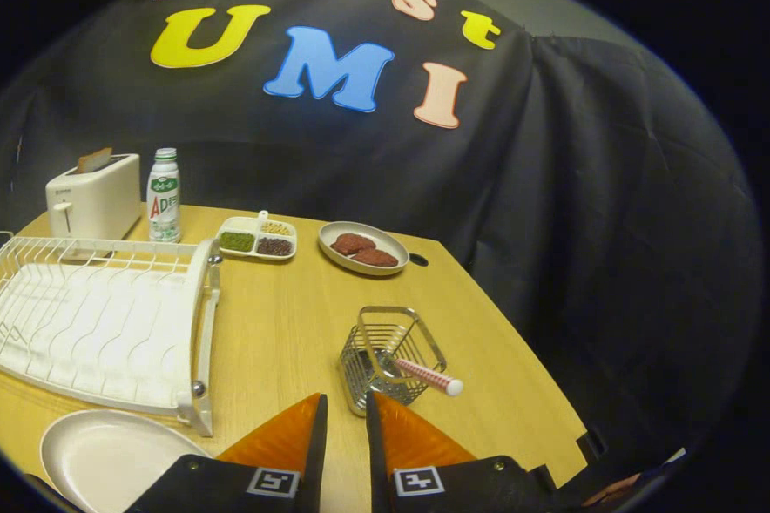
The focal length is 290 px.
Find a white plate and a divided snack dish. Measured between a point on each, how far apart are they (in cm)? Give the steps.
White plate: pixel (334, 229), depth ~ 63.5 cm
Divided snack dish: pixel (260, 227), depth ~ 56.2 cm
Difference across the image ~ 14.9 cm
Depth difference = 63.5 - 56.2 = 7.3 cm
Total distance = sqrt(difference across the image**2 + depth difference**2) = sqrt(14.9**2 + 7.3**2) = 16.6 cm
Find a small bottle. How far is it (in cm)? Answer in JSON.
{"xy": [164, 188], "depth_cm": 36.2}
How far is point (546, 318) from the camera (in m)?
0.807
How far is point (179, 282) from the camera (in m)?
0.351
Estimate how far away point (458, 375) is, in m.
0.362
